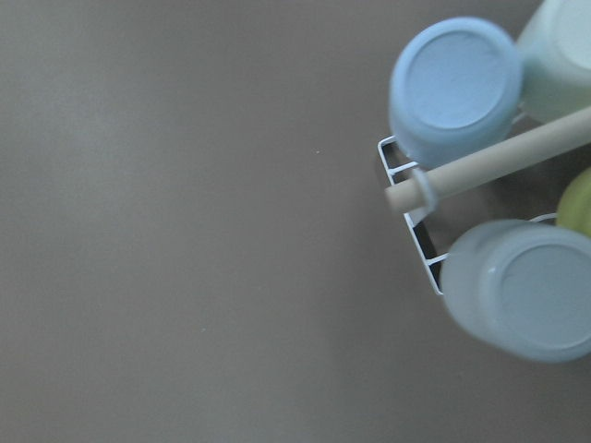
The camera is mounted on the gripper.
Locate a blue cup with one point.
x=458, y=89
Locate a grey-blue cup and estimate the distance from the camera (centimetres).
x=523, y=291, 18.9 centimeters
